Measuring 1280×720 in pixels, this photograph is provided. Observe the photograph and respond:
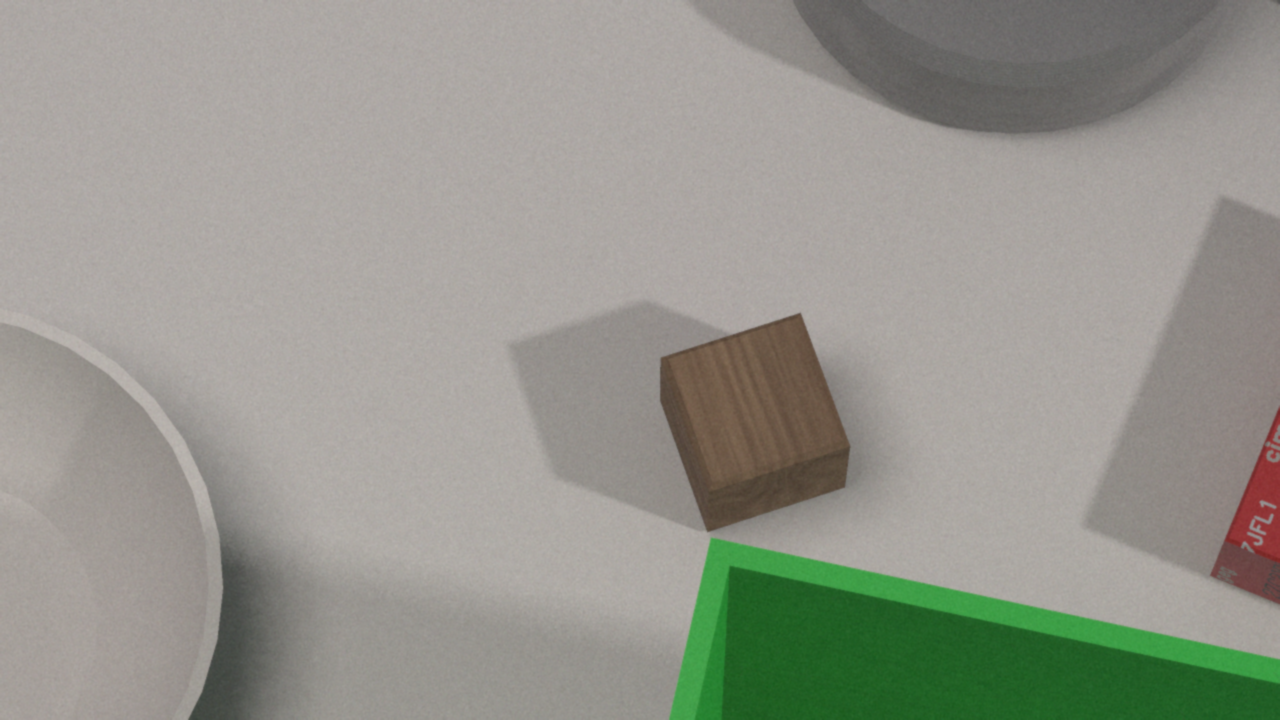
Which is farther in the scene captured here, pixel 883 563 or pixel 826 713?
pixel 883 563

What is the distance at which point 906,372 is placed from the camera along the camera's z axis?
3.302 feet

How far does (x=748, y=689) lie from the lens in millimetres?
891

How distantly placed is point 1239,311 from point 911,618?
0.710ft

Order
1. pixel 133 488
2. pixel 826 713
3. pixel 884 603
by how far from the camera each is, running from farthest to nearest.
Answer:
pixel 133 488 → pixel 826 713 → pixel 884 603

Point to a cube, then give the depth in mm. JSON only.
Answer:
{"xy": [754, 422], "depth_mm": 969}

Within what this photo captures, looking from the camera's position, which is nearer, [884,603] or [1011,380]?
[884,603]

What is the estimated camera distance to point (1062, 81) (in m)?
0.995

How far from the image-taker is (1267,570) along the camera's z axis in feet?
3.184

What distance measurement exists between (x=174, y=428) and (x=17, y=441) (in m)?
0.045

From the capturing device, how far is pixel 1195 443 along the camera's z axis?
1001 mm

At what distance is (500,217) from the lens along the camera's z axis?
3.343 ft

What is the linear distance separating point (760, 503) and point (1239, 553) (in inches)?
4.10

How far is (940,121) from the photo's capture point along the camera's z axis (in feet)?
3.352

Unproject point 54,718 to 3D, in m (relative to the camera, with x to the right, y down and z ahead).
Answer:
(-0.126, 0.077, 0.977)

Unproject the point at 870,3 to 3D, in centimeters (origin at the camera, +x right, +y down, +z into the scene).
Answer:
(5.1, -7.9, 99.8)

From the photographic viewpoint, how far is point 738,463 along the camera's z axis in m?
0.966
